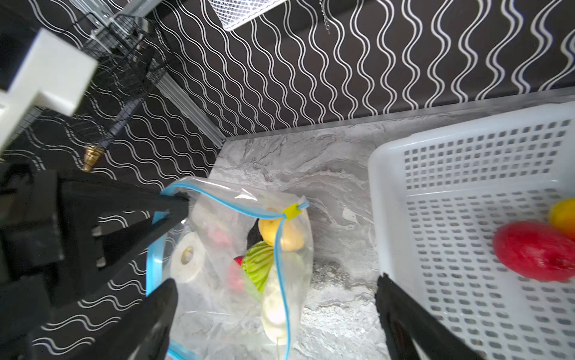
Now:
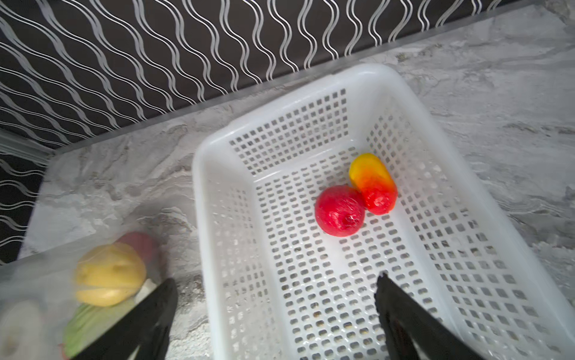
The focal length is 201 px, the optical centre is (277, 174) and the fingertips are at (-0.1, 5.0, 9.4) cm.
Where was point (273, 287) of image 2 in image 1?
[421, 302]
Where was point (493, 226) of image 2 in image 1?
out of view
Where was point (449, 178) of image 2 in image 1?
out of view
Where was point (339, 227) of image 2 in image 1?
[543, 265]
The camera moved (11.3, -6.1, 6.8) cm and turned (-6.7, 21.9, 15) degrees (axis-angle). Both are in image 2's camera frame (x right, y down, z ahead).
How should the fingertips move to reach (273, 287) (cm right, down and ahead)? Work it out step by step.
In image 1: (421, 302)
Lens distortion: small
With the camera's turn undone = (421, 302) rotated by (6.7, -21.9, -15) degrees = (341, 229)
Shift in x = 341 - 273 = 68 px
Pixels from centre = 341 - 277 = 64 px
Depth = (focal length * move right - pixels from centre * move ahead) / shift = (201 * 11.3 - 64 * 6.8) / 68 = (2271.3 - 435.2) / 68 = 1836.1 / 68 = 27.0 cm
Right of the camera ~ -0.5 cm
Down from the camera ~ 14.2 cm
From the fingertips = (right, down, depth) - fingertips = (-0.5, 14.2, 27.0) - (-0.1, 5.0, 9.4) = (-0.4, 9.2, 17.6) cm
Between the fingers? no
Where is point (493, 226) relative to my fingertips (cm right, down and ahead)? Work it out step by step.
In image 1: out of view, so can't triangulate
Estimated depth ~ 15.8 cm
Right of the camera ~ 17.1 cm
Down from the camera ~ 3.9 cm
From the fingertips = (right, down, depth) - fingertips = (17.1, 3.9, 15.8) - (-0.1, 5.0, 9.4) = (17.2, -1.1, 6.4) cm
Between the fingers? no
